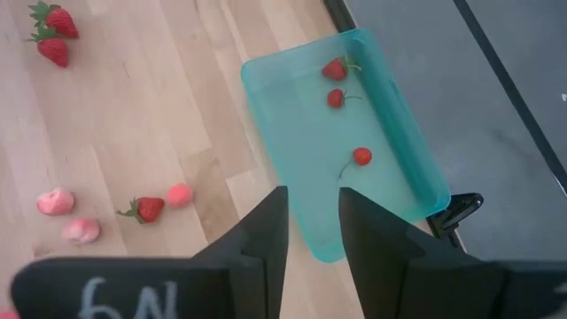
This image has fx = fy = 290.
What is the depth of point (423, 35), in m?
1.555
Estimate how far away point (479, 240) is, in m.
1.312
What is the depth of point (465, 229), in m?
1.313
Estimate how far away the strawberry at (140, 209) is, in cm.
35.0
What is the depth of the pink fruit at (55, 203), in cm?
33.5
